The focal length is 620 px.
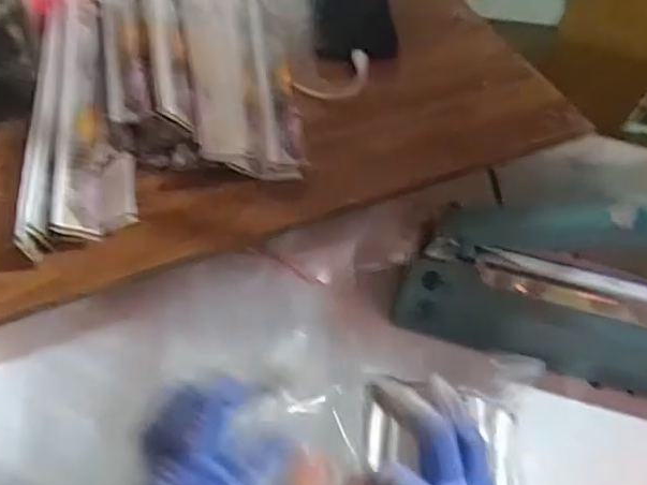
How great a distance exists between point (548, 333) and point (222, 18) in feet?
1.337

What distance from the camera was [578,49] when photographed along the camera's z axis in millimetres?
1441

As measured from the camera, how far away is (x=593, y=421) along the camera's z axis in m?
0.533

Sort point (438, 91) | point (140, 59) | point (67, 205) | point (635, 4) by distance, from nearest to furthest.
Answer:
point (67, 205)
point (140, 59)
point (438, 91)
point (635, 4)

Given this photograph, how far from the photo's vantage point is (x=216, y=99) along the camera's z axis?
1.620 ft

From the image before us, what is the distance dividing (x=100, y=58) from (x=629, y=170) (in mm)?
476

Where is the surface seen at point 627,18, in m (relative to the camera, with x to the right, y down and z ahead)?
(0.638, -0.470, 1.322)

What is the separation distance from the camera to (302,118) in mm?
513

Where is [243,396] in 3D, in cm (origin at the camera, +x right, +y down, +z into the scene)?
(-3.7, 7.1, 28.3)

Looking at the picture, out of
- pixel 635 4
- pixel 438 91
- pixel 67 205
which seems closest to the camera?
pixel 67 205

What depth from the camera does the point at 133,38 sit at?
0.512 meters

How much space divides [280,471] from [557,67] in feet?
4.688

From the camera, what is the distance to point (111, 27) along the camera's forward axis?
0.534 meters

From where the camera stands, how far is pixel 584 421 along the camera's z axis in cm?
53.2

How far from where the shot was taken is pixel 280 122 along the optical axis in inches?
19.86

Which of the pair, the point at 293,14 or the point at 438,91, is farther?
the point at 293,14

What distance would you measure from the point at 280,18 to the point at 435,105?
18.2 centimetres

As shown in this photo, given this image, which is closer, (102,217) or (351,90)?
(102,217)

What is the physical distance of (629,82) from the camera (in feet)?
4.438

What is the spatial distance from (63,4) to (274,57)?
0.666ft

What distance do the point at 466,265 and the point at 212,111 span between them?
0.245 meters

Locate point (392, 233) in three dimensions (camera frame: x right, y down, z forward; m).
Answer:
(0.072, -0.010, 0.653)

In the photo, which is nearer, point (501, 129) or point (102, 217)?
point (102, 217)
